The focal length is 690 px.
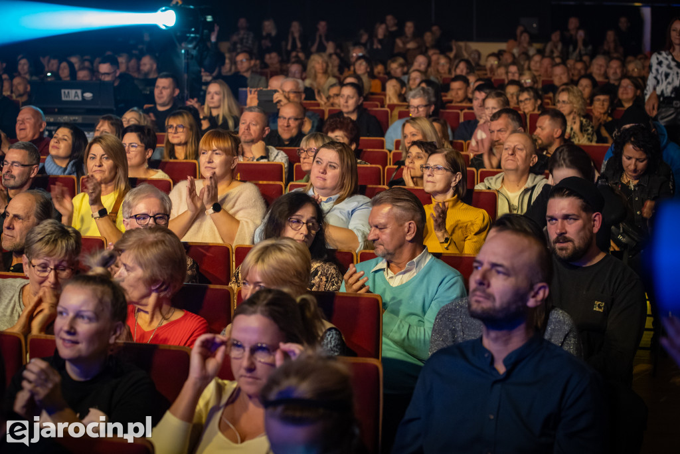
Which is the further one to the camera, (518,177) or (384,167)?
(384,167)

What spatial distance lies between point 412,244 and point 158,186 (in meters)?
2.00

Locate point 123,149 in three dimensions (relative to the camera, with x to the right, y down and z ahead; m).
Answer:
(-1.18, -0.42, 3.73)

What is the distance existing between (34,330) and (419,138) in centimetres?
284

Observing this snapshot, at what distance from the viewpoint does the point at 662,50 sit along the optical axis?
557 cm

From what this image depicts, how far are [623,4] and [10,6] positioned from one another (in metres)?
10.5

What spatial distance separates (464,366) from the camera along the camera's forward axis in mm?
1608

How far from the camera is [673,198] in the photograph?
3715 millimetres

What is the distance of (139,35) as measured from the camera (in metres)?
11.4

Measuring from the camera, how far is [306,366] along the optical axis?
1.26 metres

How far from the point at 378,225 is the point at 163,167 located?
8.35ft

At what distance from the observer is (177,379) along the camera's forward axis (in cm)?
183

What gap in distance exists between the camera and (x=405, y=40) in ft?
36.5

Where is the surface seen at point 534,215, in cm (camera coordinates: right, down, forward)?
(93, -5, 330)

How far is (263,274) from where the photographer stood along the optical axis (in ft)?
6.69

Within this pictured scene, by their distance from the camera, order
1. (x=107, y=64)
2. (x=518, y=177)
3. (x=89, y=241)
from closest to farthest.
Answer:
(x=89, y=241), (x=518, y=177), (x=107, y=64)

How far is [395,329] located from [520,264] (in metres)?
0.80

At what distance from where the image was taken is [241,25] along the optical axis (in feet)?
37.4

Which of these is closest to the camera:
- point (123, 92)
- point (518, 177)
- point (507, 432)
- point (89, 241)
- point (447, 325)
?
point (507, 432)

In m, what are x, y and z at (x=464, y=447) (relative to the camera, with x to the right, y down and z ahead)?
(0.28, 0.50, 1.57)

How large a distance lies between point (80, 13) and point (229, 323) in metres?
9.10

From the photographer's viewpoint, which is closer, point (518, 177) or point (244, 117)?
point (518, 177)
